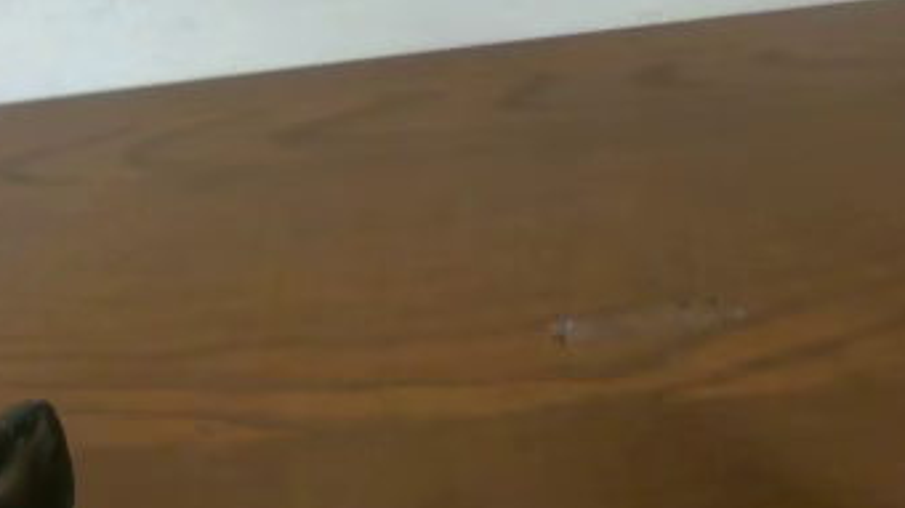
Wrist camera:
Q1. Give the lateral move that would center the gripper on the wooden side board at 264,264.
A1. 0.108 meters left

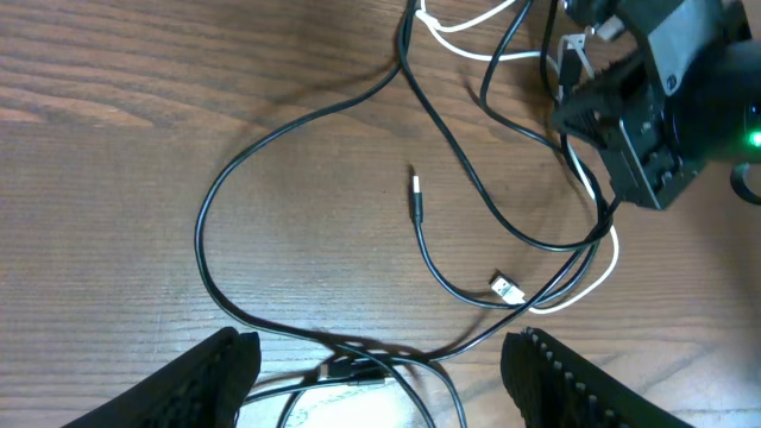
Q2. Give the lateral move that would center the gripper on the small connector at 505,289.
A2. 0.097 meters right

